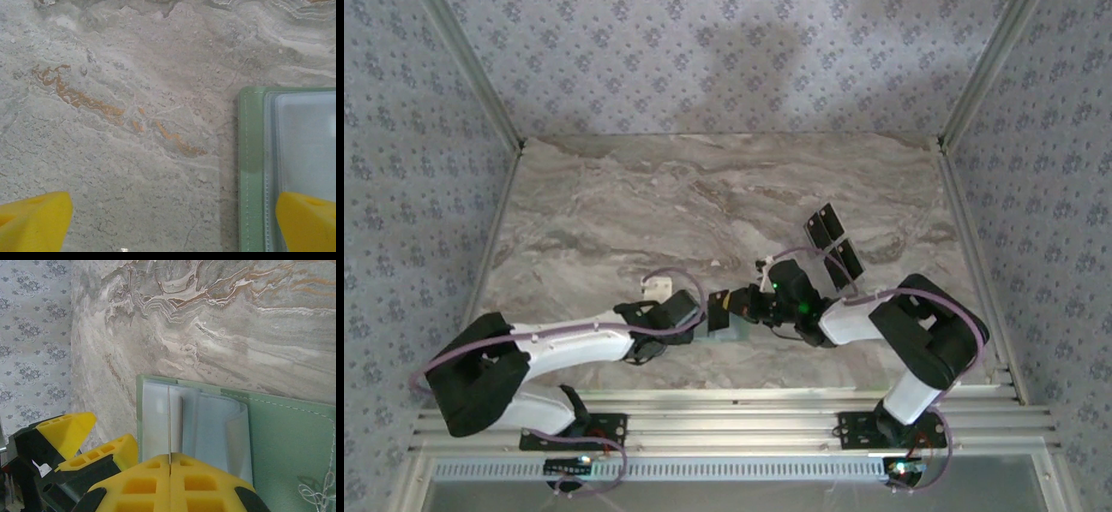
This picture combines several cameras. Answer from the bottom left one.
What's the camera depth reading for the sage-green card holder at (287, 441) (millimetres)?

92 mm

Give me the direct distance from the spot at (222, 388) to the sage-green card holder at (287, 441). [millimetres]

44 mm

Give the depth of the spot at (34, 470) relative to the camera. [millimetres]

184 mm

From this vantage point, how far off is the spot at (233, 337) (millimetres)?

116 mm

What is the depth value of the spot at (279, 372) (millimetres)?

95 mm

